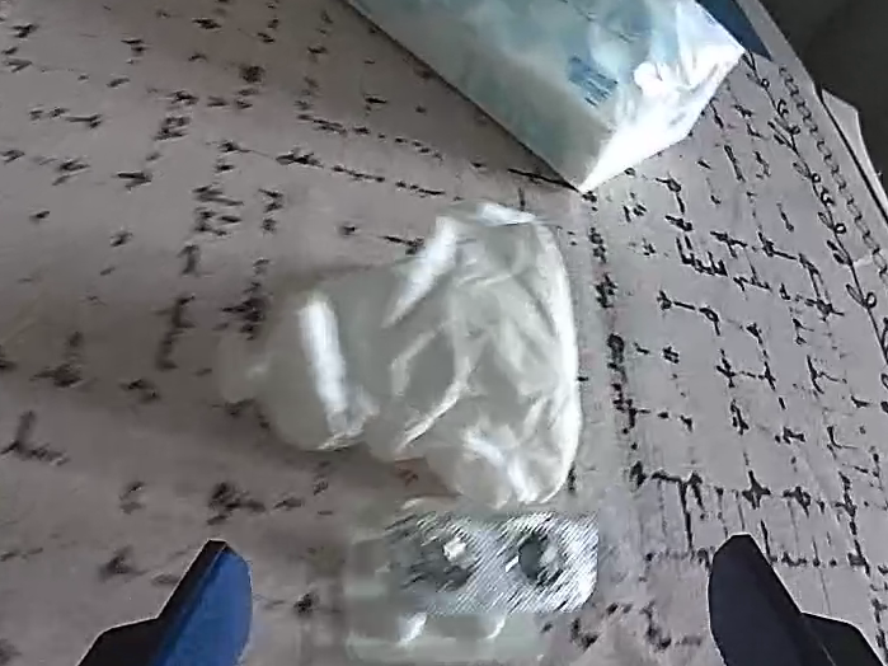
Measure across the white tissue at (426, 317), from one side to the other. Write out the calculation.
Physical size ≈ 5.3 cm
Opposite edges: (381, 458), (462, 206)
Size in pixels = sqrt((462 - 381)^2 + (458 - 206)^2) = 265 px
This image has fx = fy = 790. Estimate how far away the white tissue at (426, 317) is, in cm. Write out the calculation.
Depth = focal length * physical size / size in pixels = 790 * 5.3 / 265 = 15.8 cm
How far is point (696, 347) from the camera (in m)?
0.241
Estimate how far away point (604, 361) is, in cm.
22.3
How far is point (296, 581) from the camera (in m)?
0.154
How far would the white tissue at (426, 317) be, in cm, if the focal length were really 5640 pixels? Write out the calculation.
Depth = focal length * physical size / size in pixels = 5640 * 5.3 / 265 = 112.8 cm
